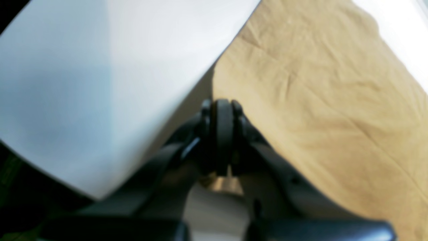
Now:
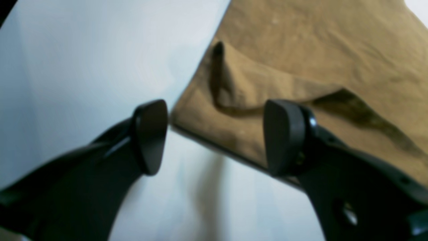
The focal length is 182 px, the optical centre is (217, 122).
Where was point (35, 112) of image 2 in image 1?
[103, 37]
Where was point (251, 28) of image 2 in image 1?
[273, 22]
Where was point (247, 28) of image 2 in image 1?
[270, 21]
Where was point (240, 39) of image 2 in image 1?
[265, 27]
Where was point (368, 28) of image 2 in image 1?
[347, 45]
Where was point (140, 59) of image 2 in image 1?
[193, 20]
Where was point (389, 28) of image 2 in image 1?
[359, 48]
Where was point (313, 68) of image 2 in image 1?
[309, 61]
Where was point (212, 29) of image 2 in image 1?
[247, 15]
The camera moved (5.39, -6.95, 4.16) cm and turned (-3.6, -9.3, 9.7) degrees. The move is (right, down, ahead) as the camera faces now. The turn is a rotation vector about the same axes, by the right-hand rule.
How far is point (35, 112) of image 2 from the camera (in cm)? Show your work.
Match in image 1: (103, 37)
Lens distortion: small
Without the rotation = (103, 37) rotated by (3.6, 9.3, -9.7) degrees = (126, 48)
Disparity in x = 126 - 35 = 91 px
Pixels from centre = 126 - 217 = -91 px
Depth = (focal length · move right - pixels from centre · move ahead) / disparity = (182 · 5.39 - (-91) · 4.16) / 91 = (980.98 - (-378.56)) / 91 = 1359.54 / 91 = 14.9 cm
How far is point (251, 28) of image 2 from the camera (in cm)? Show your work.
Match in image 1: (273, 22)
Lens distortion: small
Without the rotation = (273, 22) rotated by (3.6, 9.3, -9.7) degrees = (289, -12)
Disparity in y = -12 - 28 = -40 px
Pixels from centre = -12 - 122 = -134 px
Depth = (focal length · move down - pixels from centre · move ahead) / disparity = (182 · (-6.95) - (-134) · 4.16) / (-40) = (-1264.9 - (-557.44)) / (-40) = -707.46 / (-40) = 17.7 cm
